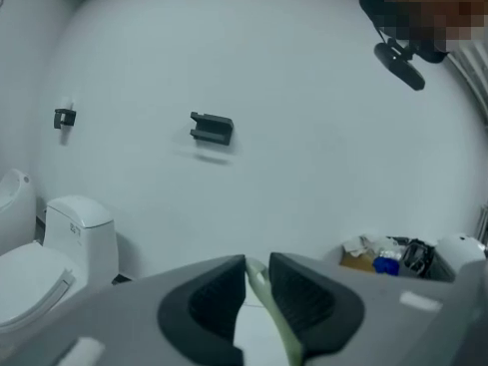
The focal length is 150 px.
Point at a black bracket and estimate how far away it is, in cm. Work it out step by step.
Position in the image: (212, 128)
Opposite edges: (208, 141), (213, 114)
Apparent size = sqrt((213 - 208)^2 + (141 - 114)^2) = 27 px
True size ≈ 10.8 cm
Distance from the camera = focal length * true size / apparent size = 150 * 10.8 / 27 = 60.0 cm
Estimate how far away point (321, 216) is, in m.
0.700
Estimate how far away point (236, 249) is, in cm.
71.0
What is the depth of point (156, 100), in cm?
62.2
